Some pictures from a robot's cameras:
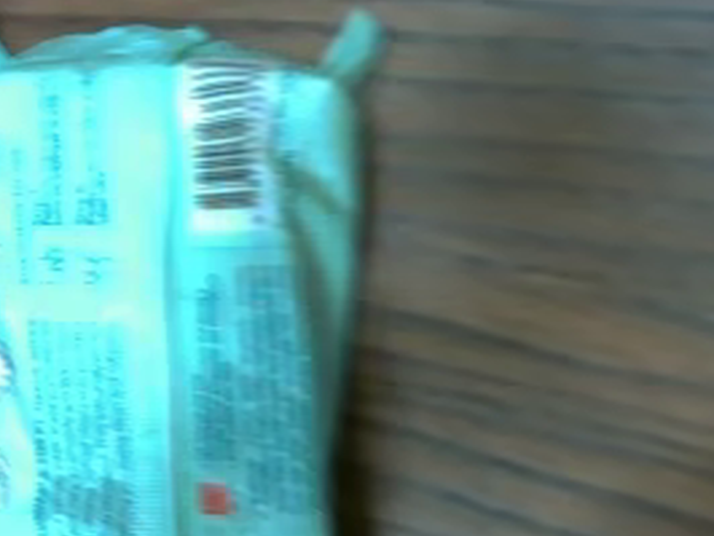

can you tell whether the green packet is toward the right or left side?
Left.
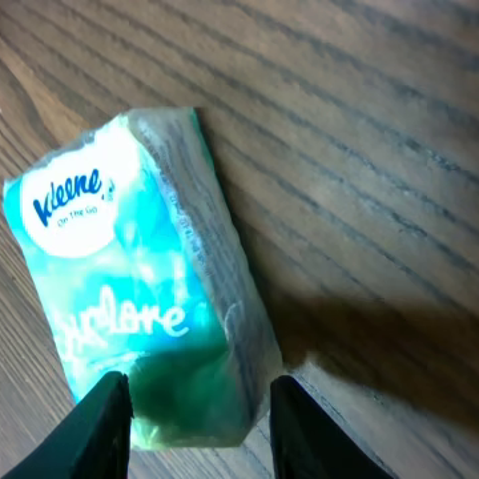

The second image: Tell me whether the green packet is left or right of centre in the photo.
Left.
